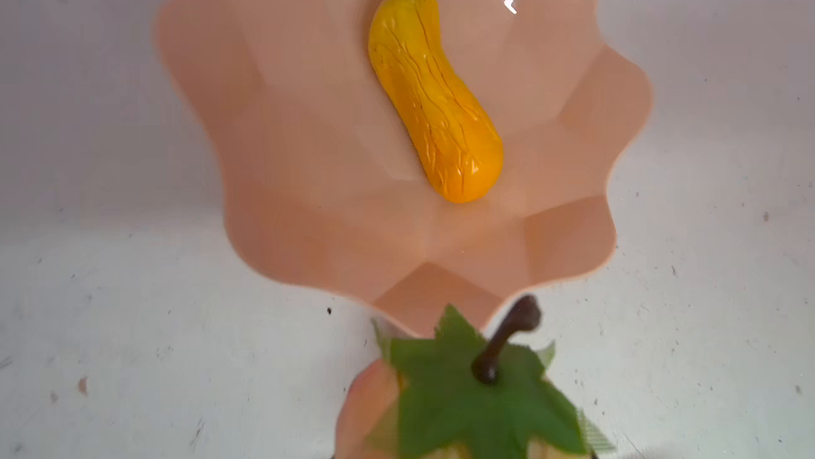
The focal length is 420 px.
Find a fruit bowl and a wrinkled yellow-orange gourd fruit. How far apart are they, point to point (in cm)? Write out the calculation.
Fruit bowl: pixel (340, 221), depth ≈ 23.2 cm
Wrinkled yellow-orange gourd fruit: pixel (458, 144), depth ≈ 23.5 cm
Offset in the image plane ≈ 7.6 cm
Depth offset = 23.5 - 23.2 = 0.3 cm
Distance = sqrt(offset in the image plane^2 + depth offset^2) = sqrt(7.6^2 + 0.3^2) = 7.6 cm
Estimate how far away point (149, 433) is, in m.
0.220
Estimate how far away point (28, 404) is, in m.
0.207
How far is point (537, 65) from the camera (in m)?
0.279
